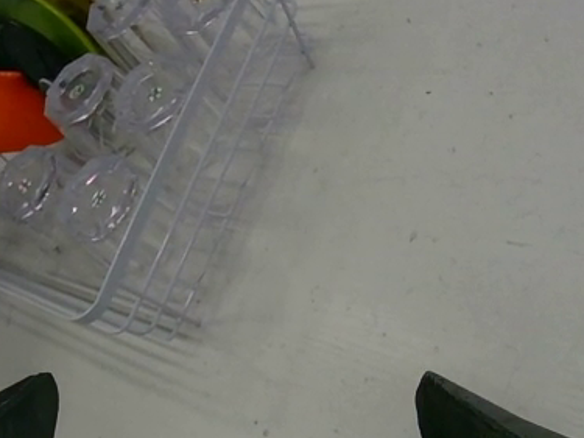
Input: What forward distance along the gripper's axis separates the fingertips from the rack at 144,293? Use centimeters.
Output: 23.9
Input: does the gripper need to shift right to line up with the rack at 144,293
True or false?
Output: false
